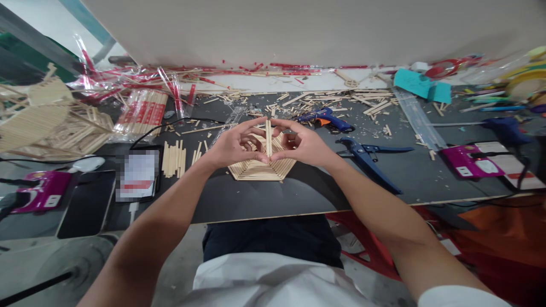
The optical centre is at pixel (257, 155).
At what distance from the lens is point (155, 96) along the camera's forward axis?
385 millimetres

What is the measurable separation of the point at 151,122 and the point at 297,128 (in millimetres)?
361

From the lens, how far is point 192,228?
85.7 centimetres

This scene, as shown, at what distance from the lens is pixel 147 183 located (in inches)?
10.93

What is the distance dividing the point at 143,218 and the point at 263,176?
222mm

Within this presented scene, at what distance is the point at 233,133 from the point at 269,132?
6.6 cm

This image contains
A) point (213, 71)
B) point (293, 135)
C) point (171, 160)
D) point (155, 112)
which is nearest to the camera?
point (293, 135)

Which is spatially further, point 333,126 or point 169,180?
point 333,126

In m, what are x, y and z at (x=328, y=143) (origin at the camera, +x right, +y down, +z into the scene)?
(0.186, -0.040, 0.354)

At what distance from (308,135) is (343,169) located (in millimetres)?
101

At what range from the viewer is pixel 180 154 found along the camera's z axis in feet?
1.078

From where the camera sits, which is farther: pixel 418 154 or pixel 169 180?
pixel 418 154

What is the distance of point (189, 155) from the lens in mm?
330

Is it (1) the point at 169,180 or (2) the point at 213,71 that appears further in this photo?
(2) the point at 213,71

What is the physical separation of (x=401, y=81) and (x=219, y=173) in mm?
673

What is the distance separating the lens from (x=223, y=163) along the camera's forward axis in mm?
238

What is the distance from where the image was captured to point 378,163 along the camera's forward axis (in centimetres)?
31.9

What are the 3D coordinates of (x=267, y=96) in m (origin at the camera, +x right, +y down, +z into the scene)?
(0.032, -0.243, 0.425)

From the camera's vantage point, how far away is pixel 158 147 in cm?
33.3

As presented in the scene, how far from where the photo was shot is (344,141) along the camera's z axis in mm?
344

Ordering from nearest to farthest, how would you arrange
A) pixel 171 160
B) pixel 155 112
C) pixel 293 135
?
pixel 293 135 → pixel 171 160 → pixel 155 112

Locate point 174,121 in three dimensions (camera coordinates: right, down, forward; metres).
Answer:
(-0.227, -0.120, 0.370)

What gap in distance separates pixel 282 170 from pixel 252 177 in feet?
0.235
